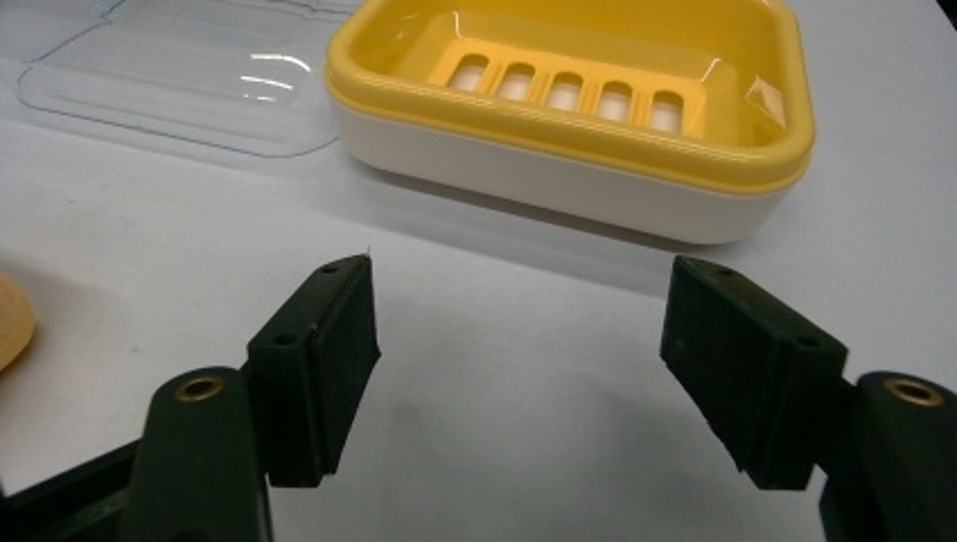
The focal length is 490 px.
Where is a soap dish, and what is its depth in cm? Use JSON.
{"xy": [576, 125], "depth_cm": 11.6}
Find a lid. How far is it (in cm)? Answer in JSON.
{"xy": [179, 80], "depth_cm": 18.5}
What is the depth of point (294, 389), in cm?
6.7
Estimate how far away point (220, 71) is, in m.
0.19
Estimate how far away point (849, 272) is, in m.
0.14
